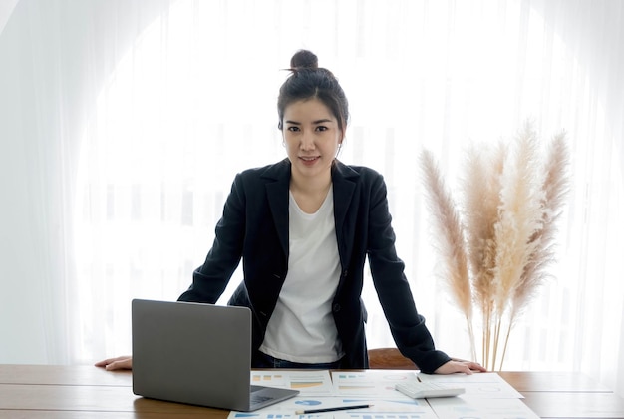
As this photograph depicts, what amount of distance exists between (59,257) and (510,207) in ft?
7.37

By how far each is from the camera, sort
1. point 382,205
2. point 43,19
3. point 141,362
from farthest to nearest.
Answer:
1. point 43,19
2. point 382,205
3. point 141,362

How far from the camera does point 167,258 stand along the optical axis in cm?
335

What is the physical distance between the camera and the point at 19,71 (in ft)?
10.6

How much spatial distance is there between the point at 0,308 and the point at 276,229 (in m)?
2.20

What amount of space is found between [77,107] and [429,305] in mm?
2084

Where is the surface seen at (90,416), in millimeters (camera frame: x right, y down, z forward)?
(-498, 465, 1441)

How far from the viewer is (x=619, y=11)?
10.7 ft

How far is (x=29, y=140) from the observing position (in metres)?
3.26

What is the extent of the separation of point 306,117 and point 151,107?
5.49 feet

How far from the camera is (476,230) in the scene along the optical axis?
259 centimetres

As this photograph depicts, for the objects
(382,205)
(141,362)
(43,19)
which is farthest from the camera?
(43,19)

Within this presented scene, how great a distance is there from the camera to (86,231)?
3.33 meters

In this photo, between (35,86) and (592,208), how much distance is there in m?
2.93

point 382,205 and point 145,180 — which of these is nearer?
point 382,205

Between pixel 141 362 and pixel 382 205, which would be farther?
pixel 382 205

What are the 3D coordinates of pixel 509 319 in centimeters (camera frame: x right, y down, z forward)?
(83, 46, 269)

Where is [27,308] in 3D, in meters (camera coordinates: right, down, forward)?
(-1.51, 0.52, 3.40)

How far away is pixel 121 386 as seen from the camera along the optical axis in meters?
1.64

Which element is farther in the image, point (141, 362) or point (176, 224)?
point (176, 224)

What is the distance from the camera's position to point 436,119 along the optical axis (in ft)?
10.8

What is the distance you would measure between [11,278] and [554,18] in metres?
3.12

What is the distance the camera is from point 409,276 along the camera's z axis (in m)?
3.35
